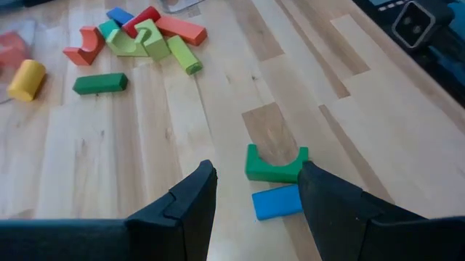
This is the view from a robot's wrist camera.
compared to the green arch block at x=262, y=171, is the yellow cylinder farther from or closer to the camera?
farther
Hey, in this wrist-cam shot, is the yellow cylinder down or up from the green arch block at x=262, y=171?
up
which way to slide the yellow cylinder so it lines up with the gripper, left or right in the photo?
right
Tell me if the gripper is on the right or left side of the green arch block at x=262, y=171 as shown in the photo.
left
